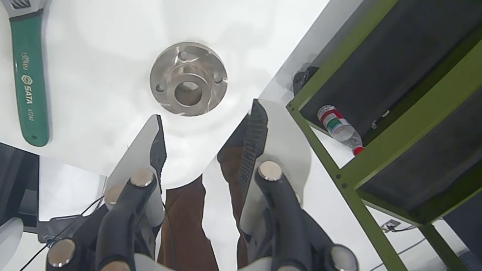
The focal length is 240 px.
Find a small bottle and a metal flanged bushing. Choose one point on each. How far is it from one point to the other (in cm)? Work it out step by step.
Small bottle: at (331, 119), depth ~ 73.8 cm
Metal flanged bushing: at (187, 78), depth ~ 16.2 cm
Gap in the image plane ~ 41.0 cm
Depth gap = 73.8 - 16.2 = 57.6 cm
Total distance = sqrt(gap in the image plane**2 + depth gap**2) = sqrt(41.0**2 + 57.6**2) = 70.7 cm
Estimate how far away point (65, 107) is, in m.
0.187
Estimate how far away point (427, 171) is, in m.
0.530
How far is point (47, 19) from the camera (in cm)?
15.0
